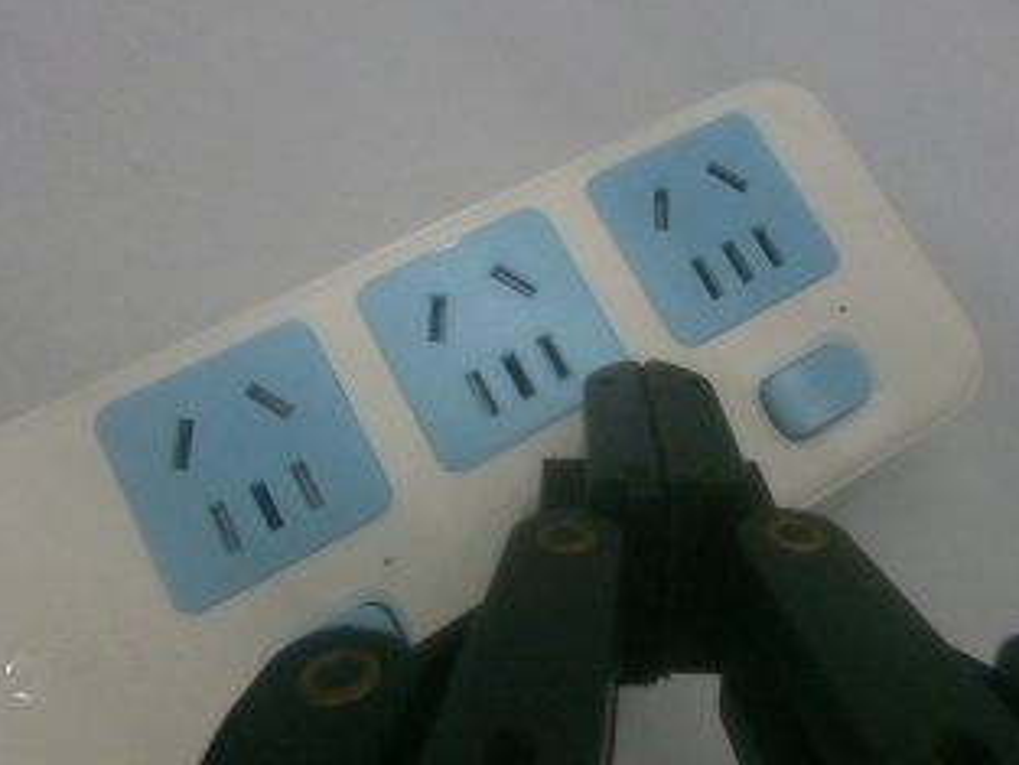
what length is the small blue switch located at (x=815, y=385)
I need it in centimeters. -> Roughly 1.9 centimetres.
open gripper how much for the small blue switch located at (x=815, y=385)? I need it in centimeters. -> About 1.1 centimetres, judging by the image.
